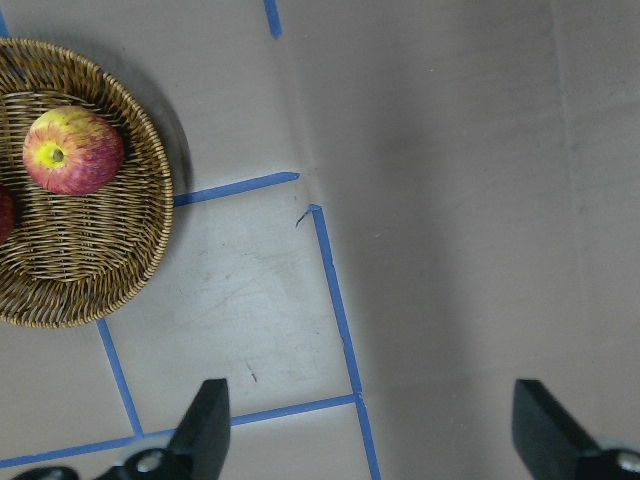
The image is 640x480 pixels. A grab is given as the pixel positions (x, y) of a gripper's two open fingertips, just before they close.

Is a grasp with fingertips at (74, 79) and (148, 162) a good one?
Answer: No

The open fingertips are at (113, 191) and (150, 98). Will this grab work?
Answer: No

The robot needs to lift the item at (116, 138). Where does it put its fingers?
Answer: [[73, 95], [87, 205]]

